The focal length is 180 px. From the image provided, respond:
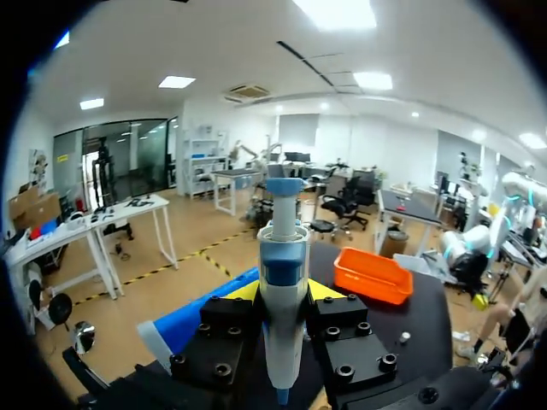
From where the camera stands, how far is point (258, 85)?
3107mm

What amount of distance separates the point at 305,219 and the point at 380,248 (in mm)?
1594

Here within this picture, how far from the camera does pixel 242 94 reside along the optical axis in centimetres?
355.5

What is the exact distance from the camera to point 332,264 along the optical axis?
713 mm

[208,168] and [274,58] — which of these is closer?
[274,58]

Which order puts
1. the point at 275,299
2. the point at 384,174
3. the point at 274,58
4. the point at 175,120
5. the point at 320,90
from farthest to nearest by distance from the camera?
the point at 175,120, the point at 384,174, the point at 320,90, the point at 274,58, the point at 275,299

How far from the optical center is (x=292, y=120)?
5635mm

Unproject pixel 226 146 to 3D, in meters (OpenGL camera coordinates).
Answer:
(-1.584, 1.892, -4.652)

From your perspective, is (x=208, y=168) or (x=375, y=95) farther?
(x=208, y=168)

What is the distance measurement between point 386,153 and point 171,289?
211.19 inches

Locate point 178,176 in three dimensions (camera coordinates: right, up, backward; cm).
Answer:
(-278.8, 100.8, -419.4)

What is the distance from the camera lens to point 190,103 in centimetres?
350.4

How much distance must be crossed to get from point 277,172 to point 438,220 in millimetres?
2075

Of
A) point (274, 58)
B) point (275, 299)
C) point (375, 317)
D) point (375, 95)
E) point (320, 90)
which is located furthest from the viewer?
point (320, 90)

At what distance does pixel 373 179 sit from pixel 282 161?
1717 millimetres

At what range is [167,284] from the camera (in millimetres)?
1423

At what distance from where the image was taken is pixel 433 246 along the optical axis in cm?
237.7

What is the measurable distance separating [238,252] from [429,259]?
250.8 centimetres

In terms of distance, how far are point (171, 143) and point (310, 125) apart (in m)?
4.485

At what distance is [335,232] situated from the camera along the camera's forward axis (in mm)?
2748

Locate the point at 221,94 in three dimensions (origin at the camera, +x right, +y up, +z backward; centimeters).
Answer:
(-146.2, 287.3, -347.8)

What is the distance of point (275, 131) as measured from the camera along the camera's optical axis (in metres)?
6.107

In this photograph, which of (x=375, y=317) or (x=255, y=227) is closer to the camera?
(x=375, y=317)
